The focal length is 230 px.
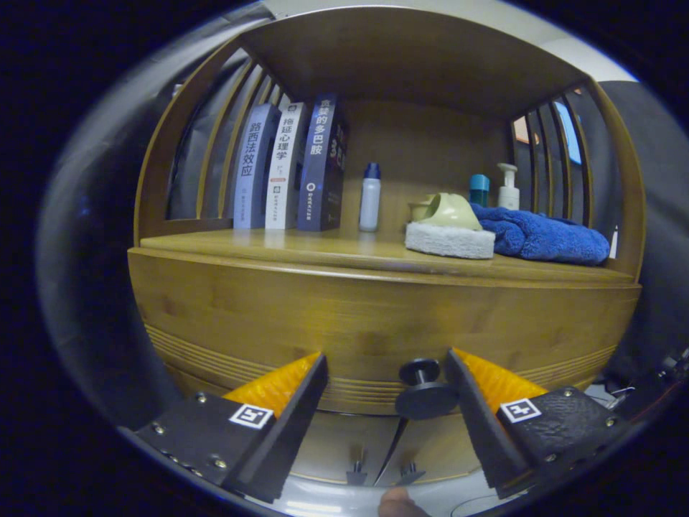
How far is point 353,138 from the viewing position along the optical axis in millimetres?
469

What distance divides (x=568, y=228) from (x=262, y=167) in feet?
1.462

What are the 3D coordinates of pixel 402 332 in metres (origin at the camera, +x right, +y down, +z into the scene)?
(0.035, 0.053, 0.137)

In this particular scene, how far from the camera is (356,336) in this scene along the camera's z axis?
0.141 metres

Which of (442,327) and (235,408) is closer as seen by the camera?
(235,408)

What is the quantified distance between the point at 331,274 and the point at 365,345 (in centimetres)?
5.7

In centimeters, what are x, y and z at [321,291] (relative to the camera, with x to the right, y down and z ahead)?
(-1.4, 2.2, 13.8)

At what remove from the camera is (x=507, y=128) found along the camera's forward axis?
389 millimetres

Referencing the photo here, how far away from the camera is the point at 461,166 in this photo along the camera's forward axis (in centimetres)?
44.1

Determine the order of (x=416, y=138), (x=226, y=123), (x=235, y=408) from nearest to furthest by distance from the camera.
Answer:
(x=235, y=408) < (x=226, y=123) < (x=416, y=138)

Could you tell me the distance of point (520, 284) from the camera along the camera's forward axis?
12.5 centimetres

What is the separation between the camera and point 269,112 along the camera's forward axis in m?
0.316

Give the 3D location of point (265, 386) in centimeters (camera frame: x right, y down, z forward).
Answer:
(-4.5, 7.4, 10.0)

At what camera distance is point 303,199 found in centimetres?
35.5

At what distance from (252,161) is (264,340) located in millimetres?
324

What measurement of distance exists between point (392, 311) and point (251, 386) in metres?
0.096

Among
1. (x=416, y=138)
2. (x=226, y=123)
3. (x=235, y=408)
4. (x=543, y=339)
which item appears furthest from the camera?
(x=416, y=138)

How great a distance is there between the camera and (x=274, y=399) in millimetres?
90

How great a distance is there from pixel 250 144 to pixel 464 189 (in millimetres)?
443

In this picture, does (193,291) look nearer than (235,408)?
No

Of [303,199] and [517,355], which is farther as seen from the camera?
[303,199]

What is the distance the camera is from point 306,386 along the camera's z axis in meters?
0.104

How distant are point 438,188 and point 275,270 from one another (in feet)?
1.444
